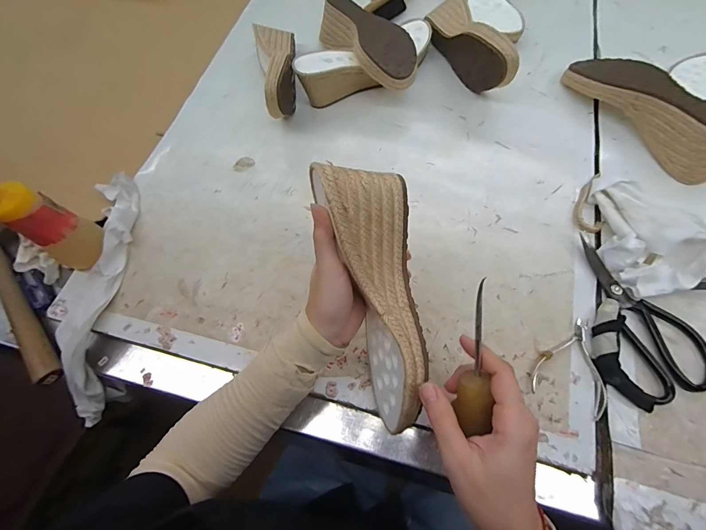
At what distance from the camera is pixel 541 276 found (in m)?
0.418

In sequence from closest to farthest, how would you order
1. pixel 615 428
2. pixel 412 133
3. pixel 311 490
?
pixel 615 428 < pixel 311 490 < pixel 412 133

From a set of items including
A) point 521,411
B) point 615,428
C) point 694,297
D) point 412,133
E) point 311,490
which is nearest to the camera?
point 521,411

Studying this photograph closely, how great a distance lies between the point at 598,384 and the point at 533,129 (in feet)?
1.165

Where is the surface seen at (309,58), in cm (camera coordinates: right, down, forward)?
(-6.4, -30.8, 52.1)

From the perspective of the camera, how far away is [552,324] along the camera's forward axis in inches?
15.51

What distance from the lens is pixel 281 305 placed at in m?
0.424

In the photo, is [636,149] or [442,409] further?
[636,149]

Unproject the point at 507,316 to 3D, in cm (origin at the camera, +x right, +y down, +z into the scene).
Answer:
(17.7, 5.9, 40.1)

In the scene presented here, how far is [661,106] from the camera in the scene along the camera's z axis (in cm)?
45.2

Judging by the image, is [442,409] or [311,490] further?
[311,490]

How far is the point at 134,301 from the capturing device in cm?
44.6

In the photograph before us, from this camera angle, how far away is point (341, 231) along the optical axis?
262 mm

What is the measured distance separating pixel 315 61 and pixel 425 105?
0.590 ft

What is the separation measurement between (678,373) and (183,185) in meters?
0.652

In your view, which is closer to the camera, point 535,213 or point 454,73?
point 535,213

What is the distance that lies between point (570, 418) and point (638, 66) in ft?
1.637

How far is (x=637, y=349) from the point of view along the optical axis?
372 mm

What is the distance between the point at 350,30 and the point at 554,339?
1.729 ft

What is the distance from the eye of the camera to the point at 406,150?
20.31 inches

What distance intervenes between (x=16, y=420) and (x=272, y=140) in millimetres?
720

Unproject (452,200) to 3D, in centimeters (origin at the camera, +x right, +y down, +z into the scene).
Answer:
(13.4, -8.6, 47.2)

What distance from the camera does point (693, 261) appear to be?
0.379 metres
